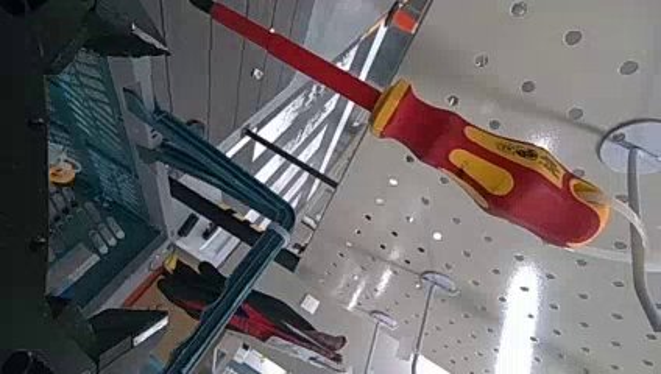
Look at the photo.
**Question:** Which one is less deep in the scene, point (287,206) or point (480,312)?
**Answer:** point (287,206)

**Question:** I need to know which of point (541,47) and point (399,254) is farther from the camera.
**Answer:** point (399,254)

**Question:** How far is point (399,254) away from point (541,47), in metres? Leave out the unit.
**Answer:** 0.220

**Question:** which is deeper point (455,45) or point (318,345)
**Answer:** point (318,345)

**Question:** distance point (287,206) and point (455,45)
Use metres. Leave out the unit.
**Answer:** 0.134

